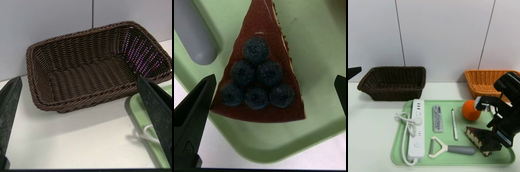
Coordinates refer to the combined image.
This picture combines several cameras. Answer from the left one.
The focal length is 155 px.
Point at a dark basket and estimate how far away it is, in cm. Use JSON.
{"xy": [82, 98], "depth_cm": 28.7}
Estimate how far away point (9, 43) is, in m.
0.381
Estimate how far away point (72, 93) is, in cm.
40.4
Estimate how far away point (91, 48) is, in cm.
42.7
